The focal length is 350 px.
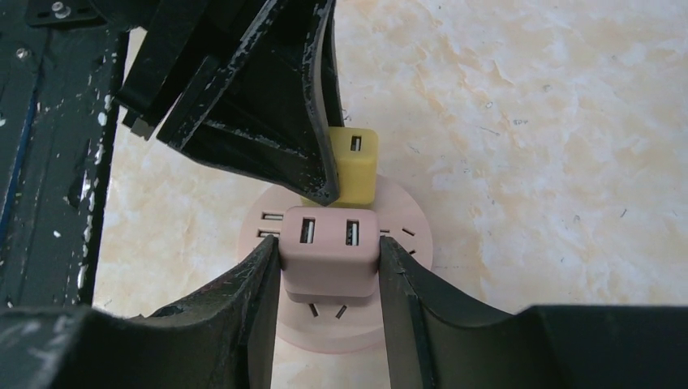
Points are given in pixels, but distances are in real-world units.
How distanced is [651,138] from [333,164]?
0.793 ft

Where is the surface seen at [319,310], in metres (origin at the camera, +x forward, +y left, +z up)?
(0.171, 0.012, -0.056)

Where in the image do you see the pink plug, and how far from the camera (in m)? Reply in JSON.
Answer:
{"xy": [328, 247], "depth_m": 0.135}

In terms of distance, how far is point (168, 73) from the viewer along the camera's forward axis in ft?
0.367

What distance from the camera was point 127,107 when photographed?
0.389 feet

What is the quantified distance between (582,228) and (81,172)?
36.0 centimetres

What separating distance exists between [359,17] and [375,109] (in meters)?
0.093

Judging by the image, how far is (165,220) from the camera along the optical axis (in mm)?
248

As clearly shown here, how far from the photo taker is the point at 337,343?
17.0 centimetres

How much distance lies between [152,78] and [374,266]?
0.102 metres

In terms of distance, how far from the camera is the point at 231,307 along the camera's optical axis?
0.076m

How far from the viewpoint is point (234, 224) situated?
0.244 metres

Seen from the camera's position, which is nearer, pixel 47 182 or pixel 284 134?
pixel 284 134

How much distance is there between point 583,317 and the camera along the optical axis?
0.034m

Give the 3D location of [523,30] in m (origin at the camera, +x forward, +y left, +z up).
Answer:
(0.284, -0.147, 0.137)

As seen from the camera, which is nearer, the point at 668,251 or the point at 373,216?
the point at 373,216

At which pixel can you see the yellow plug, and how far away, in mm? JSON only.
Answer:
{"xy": [357, 166], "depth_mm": 170}

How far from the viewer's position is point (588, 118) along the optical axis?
0.255 metres

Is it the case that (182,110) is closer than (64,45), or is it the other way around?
(182,110)
